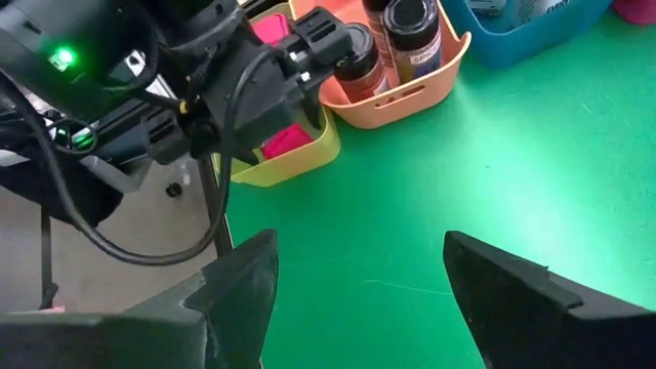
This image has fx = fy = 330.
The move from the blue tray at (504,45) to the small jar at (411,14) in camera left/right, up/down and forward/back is 0.093 m to the left, 0.009 m up and 0.036 m back.
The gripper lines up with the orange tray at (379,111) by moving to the right.
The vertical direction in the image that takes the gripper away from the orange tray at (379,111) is down.
